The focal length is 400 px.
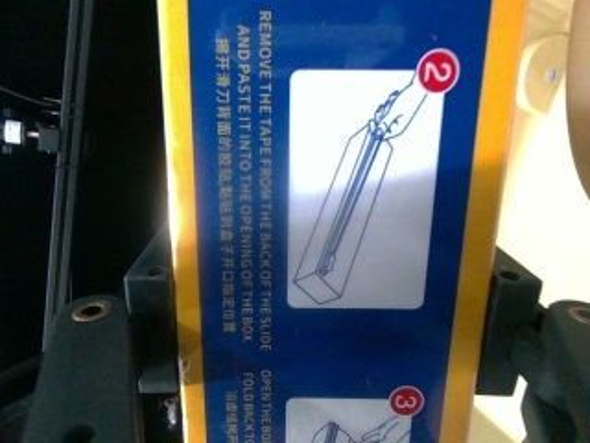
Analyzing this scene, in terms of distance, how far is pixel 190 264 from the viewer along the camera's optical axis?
0.235 feet

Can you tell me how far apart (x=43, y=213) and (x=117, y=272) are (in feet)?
0.646

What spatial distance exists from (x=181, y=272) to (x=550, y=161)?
29.7 cm

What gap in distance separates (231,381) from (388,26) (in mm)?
69

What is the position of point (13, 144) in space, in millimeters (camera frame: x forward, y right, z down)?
(747, -549, -149)

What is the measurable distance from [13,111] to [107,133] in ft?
0.561

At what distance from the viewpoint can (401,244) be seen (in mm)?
72

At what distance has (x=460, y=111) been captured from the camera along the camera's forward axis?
0.218 feet

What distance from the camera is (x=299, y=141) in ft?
0.219

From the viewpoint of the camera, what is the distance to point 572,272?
0.272 metres

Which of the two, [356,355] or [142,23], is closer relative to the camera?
[356,355]

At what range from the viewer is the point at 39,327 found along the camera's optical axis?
84.3cm

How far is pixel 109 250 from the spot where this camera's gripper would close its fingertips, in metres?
0.857

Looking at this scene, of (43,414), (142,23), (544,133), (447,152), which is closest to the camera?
(43,414)

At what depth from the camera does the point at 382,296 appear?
0.074m

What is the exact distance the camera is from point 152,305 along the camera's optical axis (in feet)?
0.237

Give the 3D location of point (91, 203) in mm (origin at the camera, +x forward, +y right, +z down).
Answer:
(822, -431, -37)

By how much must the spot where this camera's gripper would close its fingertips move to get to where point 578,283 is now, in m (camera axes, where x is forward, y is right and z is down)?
(0.156, 0.181, 0.034)

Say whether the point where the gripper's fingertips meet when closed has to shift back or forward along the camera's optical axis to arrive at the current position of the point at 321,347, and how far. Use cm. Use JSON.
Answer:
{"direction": "back", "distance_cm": 3.6}

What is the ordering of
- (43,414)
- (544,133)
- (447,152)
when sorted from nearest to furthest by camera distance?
(43,414)
(447,152)
(544,133)

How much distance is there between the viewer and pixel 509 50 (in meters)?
0.064

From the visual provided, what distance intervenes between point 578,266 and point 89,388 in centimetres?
30.2

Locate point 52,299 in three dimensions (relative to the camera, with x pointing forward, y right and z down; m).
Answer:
(0.823, -0.518, 0.168)

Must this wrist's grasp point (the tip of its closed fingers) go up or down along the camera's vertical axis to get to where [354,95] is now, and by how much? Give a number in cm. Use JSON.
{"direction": "up", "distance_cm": 2.7}

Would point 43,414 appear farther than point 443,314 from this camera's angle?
No

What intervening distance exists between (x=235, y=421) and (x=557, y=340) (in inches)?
2.35
